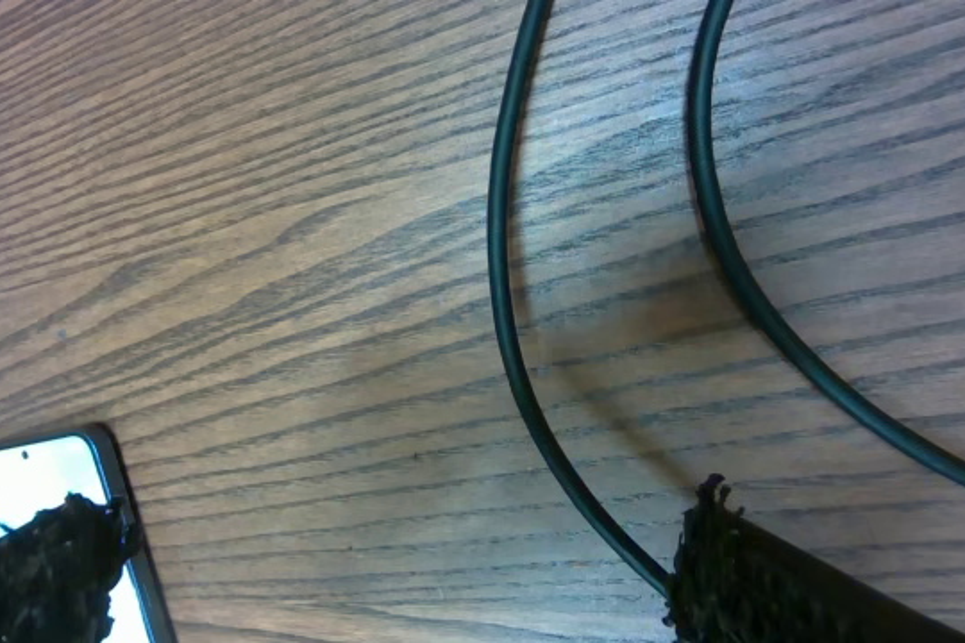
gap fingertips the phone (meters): 0.182
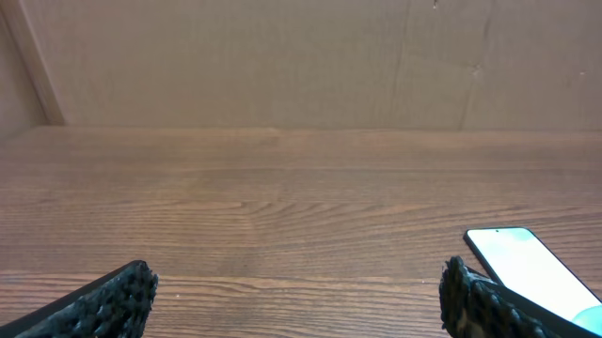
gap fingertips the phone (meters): 0.310
